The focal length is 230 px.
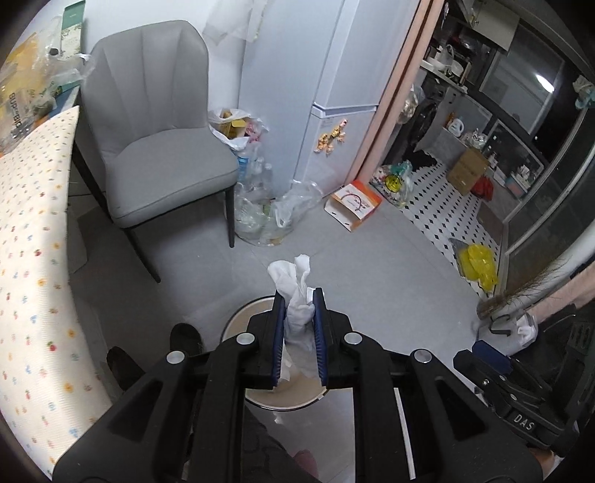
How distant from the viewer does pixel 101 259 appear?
0.771m

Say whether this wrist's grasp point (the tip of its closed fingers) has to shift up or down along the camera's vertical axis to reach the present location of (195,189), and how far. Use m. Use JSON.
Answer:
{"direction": "up", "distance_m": 0.173}

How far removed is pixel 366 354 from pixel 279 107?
97.8 centimetres

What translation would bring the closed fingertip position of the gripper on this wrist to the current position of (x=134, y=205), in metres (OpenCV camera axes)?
(-0.437, -0.123, 0.364)

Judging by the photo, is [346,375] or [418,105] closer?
[346,375]

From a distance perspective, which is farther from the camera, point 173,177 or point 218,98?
point 218,98

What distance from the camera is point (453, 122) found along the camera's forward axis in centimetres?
188.2

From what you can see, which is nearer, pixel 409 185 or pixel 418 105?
pixel 418 105

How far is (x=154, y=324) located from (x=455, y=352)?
144.0 centimetres

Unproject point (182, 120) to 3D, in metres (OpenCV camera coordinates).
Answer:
(-0.445, -0.457, 0.716)

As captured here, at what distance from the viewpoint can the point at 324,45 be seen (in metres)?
0.549

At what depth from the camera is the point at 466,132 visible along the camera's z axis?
1869 mm

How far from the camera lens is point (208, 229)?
1.006m

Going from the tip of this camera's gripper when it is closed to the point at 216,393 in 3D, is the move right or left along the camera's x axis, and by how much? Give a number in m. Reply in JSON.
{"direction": "left", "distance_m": 0.022}

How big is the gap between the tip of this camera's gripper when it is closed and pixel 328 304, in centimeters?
84.7

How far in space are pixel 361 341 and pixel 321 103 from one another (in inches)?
32.27

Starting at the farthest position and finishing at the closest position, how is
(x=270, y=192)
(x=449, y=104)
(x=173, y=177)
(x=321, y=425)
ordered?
1. (x=449, y=104)
2. (x=270, y=192)
3. (x=321, y=425)
4. (x=173, y=177)

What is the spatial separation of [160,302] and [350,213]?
0.982 metres

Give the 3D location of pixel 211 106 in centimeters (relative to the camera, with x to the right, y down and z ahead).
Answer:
(-42.9, -65.7, 94.0)

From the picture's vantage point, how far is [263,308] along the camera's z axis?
475 mm

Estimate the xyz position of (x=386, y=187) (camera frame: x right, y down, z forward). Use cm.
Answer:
(58.5, -33.6, 139.4)

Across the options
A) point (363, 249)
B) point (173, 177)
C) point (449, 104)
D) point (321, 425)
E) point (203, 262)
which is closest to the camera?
point (173, 177)

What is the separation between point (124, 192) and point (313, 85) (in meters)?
0.709

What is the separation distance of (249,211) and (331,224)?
0.478 meters

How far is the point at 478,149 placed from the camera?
1.774m

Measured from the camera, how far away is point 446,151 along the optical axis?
6.883ft

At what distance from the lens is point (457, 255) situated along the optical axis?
131.8 cm
